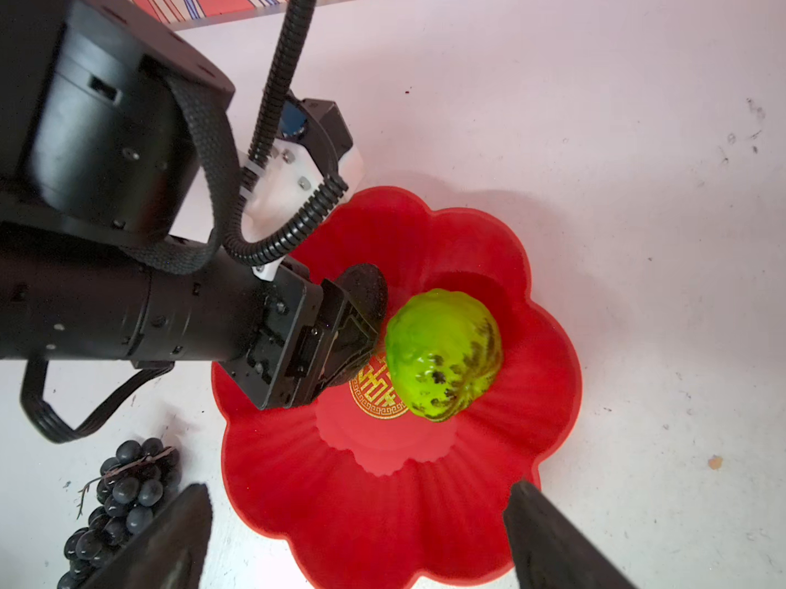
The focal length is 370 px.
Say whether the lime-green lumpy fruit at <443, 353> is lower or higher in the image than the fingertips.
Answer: The lime-green lumpy fruit at <443, 353> is higher in the image.
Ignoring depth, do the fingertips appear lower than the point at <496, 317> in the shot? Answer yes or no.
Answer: Yes.
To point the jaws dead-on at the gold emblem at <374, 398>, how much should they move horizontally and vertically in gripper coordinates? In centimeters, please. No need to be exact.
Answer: The gripper should go 2 centimeters right and 12 centimeters down.
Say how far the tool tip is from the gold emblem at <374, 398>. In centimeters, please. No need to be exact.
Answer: The gold emblem at <374, 398> is 20 centimeters away.
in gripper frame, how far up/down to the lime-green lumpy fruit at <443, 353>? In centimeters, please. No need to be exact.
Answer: Move the gripper 4 centimeters down.
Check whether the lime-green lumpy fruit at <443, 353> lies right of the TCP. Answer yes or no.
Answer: yes
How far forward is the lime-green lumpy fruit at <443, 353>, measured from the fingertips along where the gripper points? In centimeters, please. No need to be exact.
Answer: Something like 11 centimeters.
